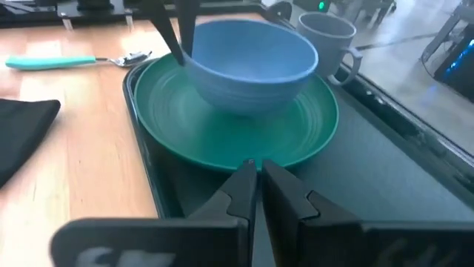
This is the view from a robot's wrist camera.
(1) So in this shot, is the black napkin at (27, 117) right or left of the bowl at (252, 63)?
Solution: Left.
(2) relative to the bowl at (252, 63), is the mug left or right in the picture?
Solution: Right.
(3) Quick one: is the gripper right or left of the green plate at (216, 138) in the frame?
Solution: Right.
